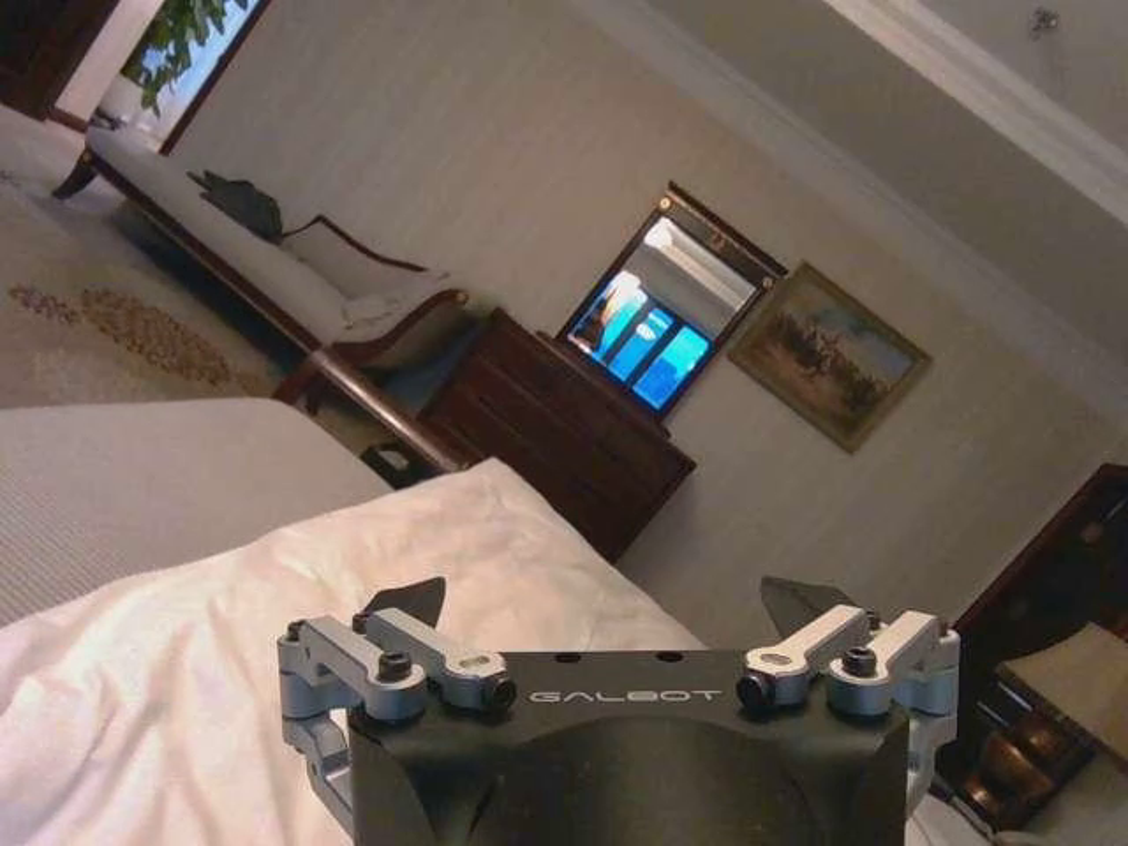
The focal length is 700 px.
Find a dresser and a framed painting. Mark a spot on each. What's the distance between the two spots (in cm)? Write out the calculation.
Dresser: at (522, 400), depth ≈ 315.2 cm
Framed painting: at (816, 348), depth ≈ 346.5 cm
Difference in the image plane ≈ 147.5 cm
Depth difference = 346.5 - 315.2 = 31.3 cm
Total distance = √(difference in the image plane² + depth difference²) = √(147.5² + 31.3²) = 150.8 cm
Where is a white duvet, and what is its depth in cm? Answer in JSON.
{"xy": [143, 735], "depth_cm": 48.5}
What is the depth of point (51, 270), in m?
2.496
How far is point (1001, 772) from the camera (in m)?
2.221
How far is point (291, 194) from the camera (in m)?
3.704
